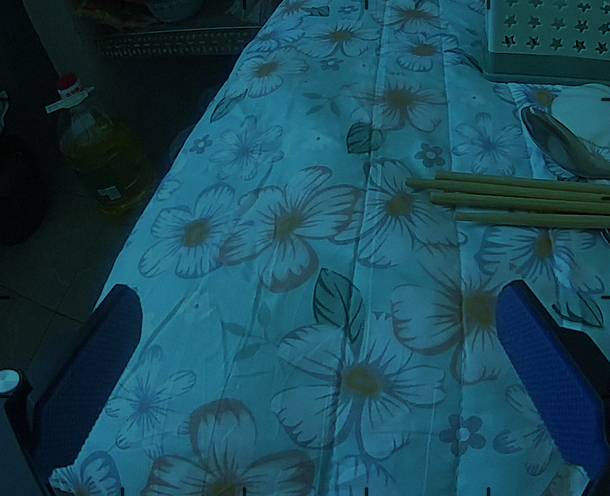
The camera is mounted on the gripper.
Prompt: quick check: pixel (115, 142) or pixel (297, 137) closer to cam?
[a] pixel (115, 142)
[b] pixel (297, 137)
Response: b

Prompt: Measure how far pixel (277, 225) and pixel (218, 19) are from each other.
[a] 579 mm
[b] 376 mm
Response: a

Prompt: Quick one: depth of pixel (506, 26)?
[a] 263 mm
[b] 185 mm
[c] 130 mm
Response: a

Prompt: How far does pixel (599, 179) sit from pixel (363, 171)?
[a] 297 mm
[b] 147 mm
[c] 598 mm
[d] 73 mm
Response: b

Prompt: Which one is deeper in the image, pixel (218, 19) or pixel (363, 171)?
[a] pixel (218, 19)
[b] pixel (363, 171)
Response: a

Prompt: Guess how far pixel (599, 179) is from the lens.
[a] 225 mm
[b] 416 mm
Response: a

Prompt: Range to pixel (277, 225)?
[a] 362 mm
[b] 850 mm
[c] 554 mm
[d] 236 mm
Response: d

